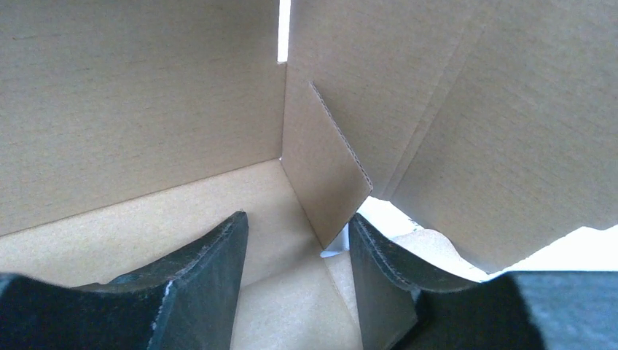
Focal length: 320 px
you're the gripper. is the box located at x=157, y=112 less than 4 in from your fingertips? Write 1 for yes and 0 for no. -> 1
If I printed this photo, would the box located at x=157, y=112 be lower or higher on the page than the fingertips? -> higher
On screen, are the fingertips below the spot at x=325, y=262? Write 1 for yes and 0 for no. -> 0
